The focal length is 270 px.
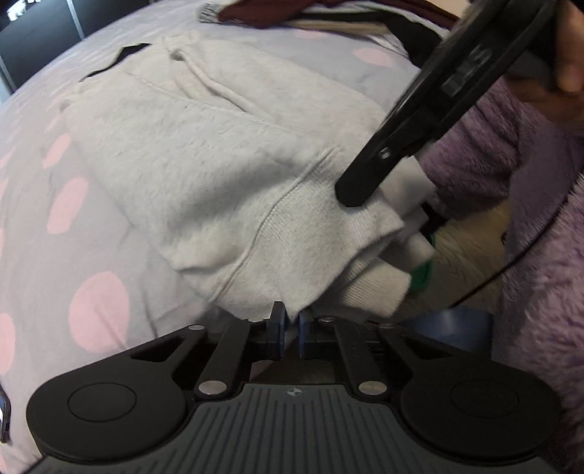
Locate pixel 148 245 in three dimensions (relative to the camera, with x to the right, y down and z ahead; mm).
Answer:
(-117, 0, 199)

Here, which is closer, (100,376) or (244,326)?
(100,376)

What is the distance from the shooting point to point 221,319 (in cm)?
18.0

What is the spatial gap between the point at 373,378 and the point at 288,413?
0.082 feet

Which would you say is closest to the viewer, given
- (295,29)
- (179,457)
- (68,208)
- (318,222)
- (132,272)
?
(179,457)

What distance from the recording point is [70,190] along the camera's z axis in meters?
0.234

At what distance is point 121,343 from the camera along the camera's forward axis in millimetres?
164

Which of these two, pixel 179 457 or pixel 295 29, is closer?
pixel 179 457

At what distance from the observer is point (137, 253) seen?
0.196 m

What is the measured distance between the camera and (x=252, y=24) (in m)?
0.416

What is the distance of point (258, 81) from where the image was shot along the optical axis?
0.804 ft

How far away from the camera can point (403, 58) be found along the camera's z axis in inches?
13.67

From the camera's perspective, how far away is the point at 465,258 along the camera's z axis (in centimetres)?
72.1

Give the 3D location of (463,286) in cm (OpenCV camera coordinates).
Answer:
(49.6, 12.2, 68.4)

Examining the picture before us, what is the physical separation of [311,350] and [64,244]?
0.262 meters

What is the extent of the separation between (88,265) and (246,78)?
0.241 meters

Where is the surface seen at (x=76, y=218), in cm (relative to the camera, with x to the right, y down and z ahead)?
(-22.4, -2.7, 21.5)

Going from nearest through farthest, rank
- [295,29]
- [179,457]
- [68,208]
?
[179,457]
[68,208]
[295,29]

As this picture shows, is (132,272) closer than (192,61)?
Yes

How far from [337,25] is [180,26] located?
0.448m

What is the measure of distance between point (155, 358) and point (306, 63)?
0.395m

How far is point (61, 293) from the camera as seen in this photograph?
0.180m

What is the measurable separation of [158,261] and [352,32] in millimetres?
488
